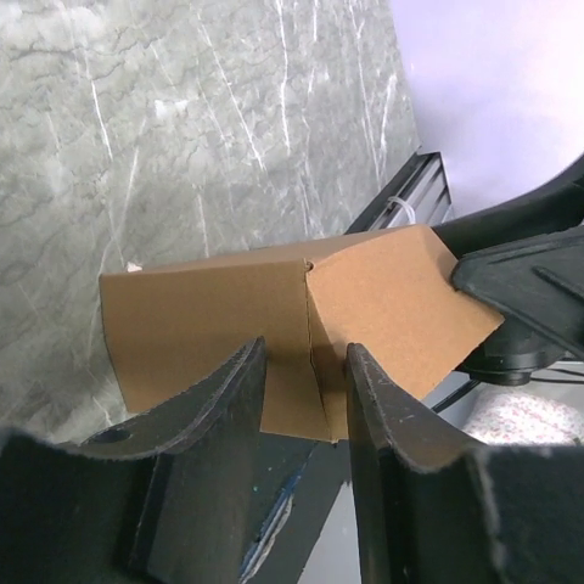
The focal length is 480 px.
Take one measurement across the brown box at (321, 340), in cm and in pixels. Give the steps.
Physical size: about 16.8 cm
Edge pixels: (117, 372), (495, 313)
Size in the image = sqrt((495 - 117)^2 + (372 - 313)^2) = 383 px
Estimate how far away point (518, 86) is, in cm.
52.1
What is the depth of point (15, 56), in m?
0.17
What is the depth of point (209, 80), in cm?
25.5
